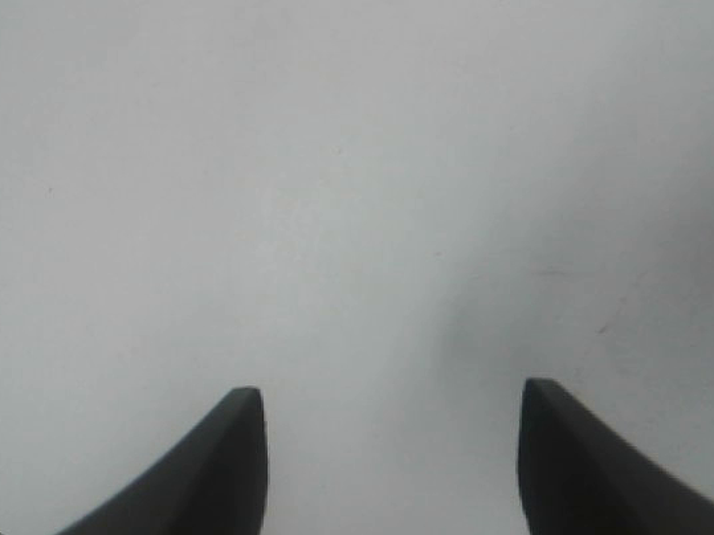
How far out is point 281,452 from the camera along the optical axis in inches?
9.66

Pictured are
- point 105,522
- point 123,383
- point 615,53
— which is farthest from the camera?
point 123,383

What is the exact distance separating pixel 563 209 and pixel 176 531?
0.178 m

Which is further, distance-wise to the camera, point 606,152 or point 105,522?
point 606,152

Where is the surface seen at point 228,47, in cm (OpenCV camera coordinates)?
(-4.4, -7.6, 23.1)

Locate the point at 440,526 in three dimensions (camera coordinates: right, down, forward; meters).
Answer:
(0.030, 0.092, 0.238)

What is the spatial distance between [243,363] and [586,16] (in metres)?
0.166

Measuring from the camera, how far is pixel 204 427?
96mm

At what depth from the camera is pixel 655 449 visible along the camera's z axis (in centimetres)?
22.2

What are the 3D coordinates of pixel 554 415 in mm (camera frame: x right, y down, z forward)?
(32, 24, 107)

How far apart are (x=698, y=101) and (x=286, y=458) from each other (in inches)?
7.31

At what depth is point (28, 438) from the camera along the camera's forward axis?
263mm

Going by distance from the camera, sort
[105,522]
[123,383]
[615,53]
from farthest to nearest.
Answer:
[123,383], [615,53], [105,522]

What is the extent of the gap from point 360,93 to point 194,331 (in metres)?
0.105

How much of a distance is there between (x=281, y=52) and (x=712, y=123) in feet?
0.468

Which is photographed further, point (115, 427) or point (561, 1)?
point (115, 427)

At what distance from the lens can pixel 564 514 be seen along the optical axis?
9.5cm

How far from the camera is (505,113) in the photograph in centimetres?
21.8

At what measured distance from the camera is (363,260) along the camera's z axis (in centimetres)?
23.2

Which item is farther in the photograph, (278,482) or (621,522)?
(278,482)

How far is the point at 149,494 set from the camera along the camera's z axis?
0.256 feet

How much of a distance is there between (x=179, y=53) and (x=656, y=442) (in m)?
0.211

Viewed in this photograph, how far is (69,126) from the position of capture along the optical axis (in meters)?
0.245
